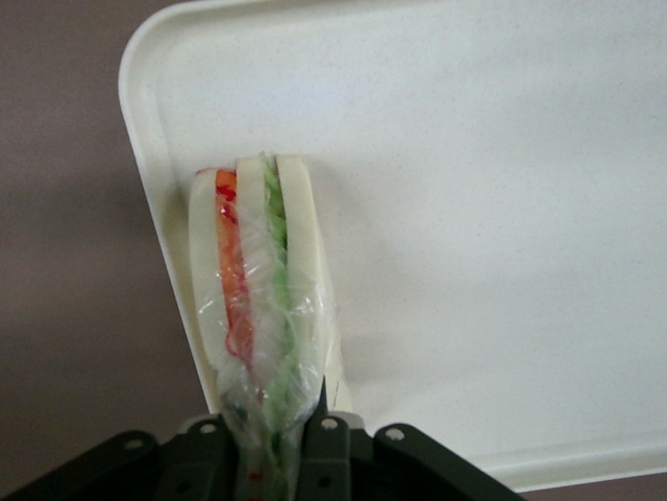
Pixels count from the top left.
Taking the spot at pixel (240,235) as the reference, how far behind it is the spot at pixel (576,233) in depth? Reply in plain English. Approximately 5.3 centimeters.
